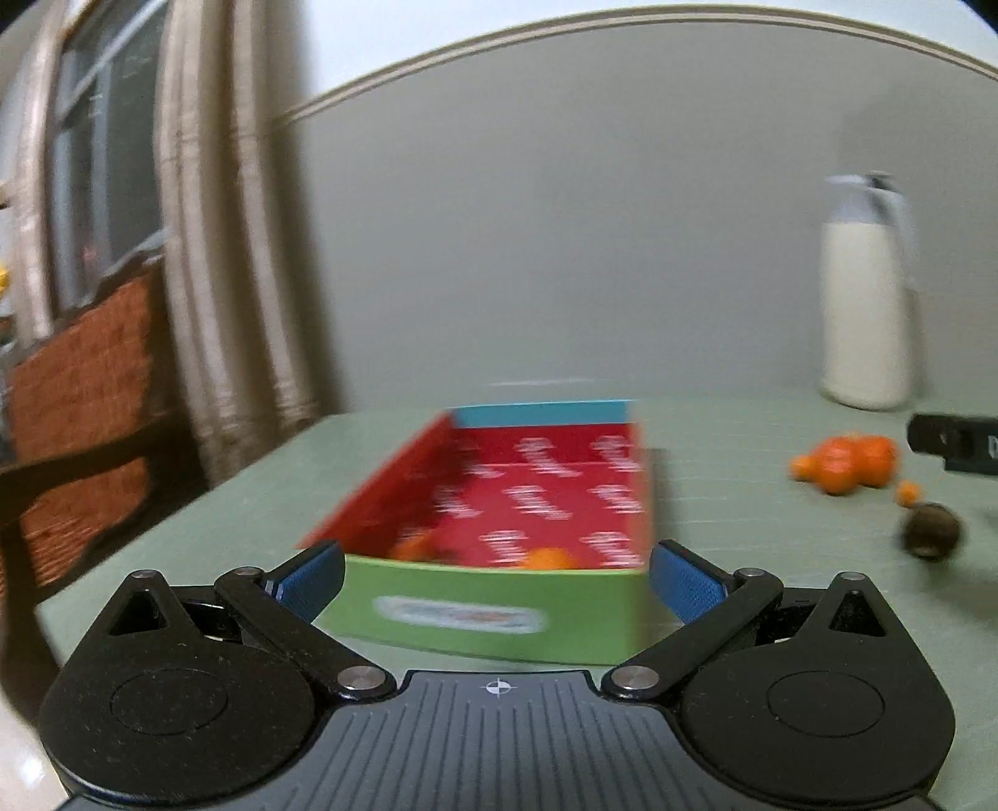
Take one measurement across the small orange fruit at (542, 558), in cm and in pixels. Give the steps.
Physical span: about 2.5 cm
Endpoints: (525, 558), (573, 558)
Span in the image = 573 - 525 = 48 px
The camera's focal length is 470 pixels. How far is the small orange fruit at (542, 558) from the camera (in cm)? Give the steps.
Distance = focal length * physical span / span in the image = 470 * 2.5 / 48 = 24.5 cm
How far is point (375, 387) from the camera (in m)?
0.765
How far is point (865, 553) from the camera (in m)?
0.222
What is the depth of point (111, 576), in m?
0.302
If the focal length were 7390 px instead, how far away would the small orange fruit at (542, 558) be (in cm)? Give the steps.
Distance = focal length * physical span / span in the image = 7390 * 2.5 / 48 = 384.9 cm
